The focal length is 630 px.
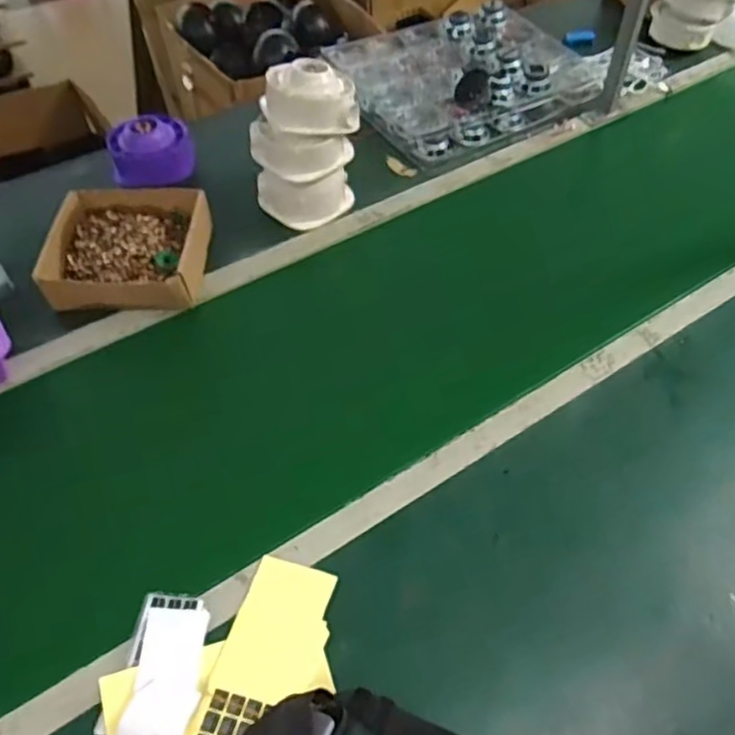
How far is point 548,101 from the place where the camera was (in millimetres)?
1239

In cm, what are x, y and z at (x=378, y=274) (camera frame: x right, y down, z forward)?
(2.2, -16.9, 117.4)

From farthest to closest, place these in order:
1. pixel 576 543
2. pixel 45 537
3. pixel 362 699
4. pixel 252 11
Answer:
pixel 252 11
pixel 45 537
pixel 576 543
pixel 362 699

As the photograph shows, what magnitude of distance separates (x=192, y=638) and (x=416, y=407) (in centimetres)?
71.7

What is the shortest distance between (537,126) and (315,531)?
0.895 m

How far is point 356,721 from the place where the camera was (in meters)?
0.586

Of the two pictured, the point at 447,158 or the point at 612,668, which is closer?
the point at 612,668

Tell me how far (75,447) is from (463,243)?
0.852 meters

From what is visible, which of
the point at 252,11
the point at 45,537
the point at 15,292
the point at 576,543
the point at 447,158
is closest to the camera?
the point at 576,543

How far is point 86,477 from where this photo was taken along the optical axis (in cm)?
131.1

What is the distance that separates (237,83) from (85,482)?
0.950 m

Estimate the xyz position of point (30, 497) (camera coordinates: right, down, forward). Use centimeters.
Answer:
(-66.3, 25.9, 125.9)

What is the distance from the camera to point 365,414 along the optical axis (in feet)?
4.218

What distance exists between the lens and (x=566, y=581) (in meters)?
0.679

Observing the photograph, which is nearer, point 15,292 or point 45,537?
point 15,292

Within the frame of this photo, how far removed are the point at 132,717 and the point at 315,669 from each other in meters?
0.171

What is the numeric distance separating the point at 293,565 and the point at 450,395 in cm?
64.0

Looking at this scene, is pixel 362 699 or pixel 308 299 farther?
pixel 308 299

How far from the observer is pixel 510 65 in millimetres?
1259

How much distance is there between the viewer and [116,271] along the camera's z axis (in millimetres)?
936

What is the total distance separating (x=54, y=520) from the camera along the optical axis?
130.9cm

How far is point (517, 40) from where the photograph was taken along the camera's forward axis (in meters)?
1.316

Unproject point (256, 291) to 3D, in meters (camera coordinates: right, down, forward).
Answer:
(-0.205, -0.139, 1.190)
